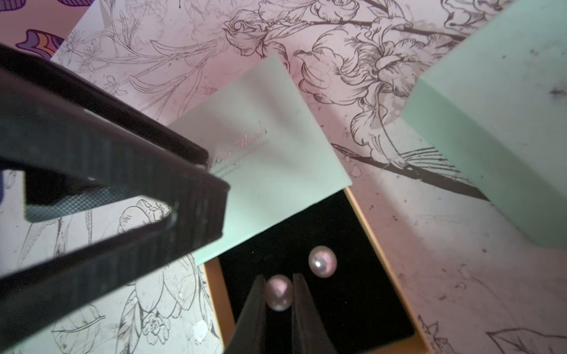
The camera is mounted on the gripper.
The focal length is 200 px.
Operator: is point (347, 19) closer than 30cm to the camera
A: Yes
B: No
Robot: A: Yes
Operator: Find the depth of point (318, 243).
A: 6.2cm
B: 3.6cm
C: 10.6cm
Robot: C: 10.6cm
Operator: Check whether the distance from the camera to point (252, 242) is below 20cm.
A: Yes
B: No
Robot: A: Yes
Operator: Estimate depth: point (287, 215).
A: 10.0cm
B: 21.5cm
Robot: A: 10.0cm
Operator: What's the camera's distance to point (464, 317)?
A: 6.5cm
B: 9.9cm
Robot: B: 9.9cm
